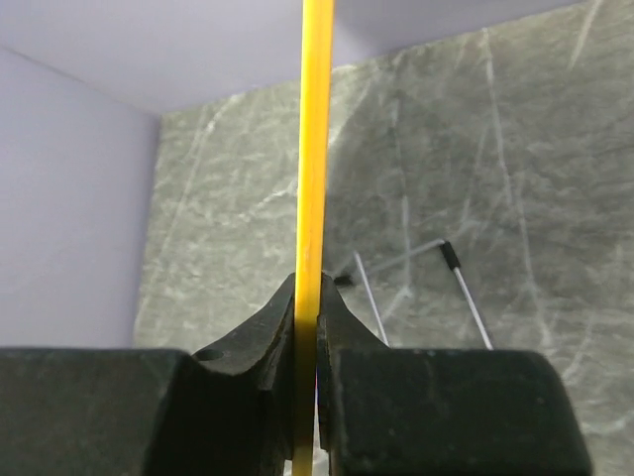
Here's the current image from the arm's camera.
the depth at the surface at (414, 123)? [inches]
16 in

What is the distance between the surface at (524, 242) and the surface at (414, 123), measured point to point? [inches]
6 in

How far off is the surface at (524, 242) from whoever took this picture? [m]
0.33 m

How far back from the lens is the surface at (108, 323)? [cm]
64 cm

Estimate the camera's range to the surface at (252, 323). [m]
0.09 m

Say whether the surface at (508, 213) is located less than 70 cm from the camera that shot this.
yes

